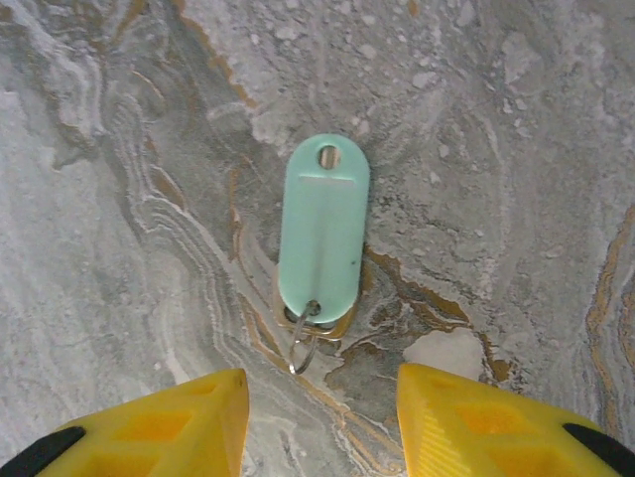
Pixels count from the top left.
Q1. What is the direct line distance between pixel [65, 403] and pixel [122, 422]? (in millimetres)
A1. 92 mm

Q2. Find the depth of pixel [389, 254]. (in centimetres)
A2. 10.1 cm

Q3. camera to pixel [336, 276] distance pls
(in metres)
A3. 0.100 m

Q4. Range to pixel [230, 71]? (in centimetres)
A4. 10.7 cm

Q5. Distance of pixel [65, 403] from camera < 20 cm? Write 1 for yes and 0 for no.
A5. 1

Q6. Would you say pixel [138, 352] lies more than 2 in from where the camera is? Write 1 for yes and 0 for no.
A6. 1

